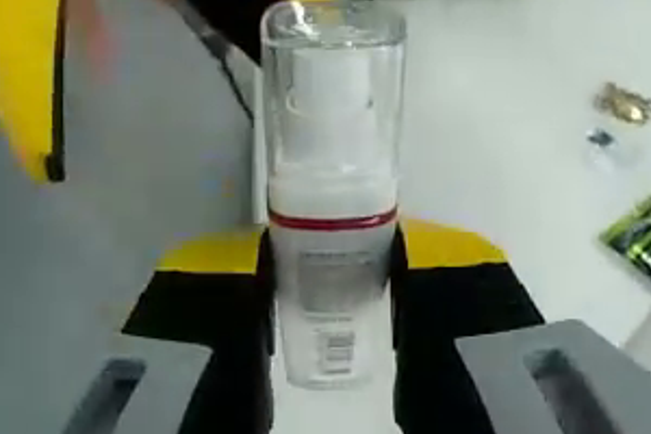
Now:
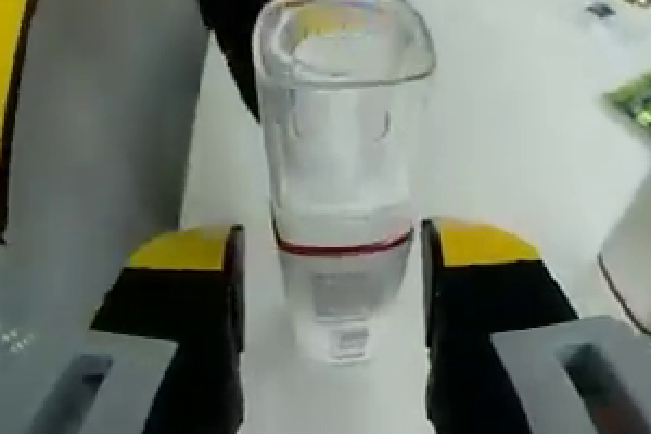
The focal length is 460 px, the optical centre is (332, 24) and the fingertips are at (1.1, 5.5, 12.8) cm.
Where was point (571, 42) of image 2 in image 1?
[572, 174]
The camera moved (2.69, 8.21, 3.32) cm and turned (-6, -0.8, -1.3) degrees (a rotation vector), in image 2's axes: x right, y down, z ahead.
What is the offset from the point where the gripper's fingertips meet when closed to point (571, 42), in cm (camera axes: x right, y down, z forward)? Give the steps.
Match in image 1: (572, 174)
Lens distortion: too large to triangulate
Depth ≈ 29.7 cm
Right of the camera ≈ 17.1 cm
Down from the camera ≈ 1.2 cm
Offset = (right, down, depth) - fingertips = (17.1, 1.2, 29.7) - (1.1, 5.5, 12.8) = (16.0, -4.3, 16.9) cm
Is that point where the fingertips would close? no
